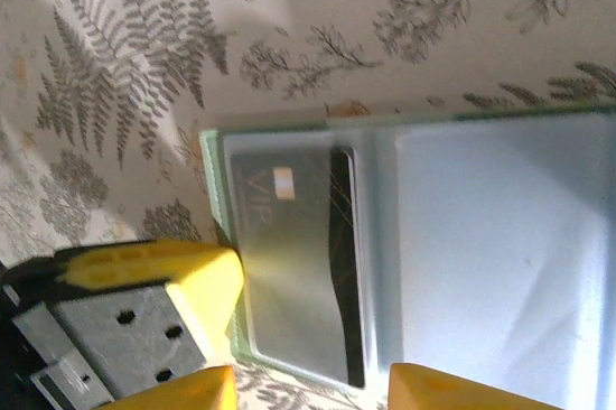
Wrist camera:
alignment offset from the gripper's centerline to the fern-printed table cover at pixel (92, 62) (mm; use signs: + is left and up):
+110, +52
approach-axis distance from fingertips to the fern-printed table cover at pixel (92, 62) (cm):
16.7
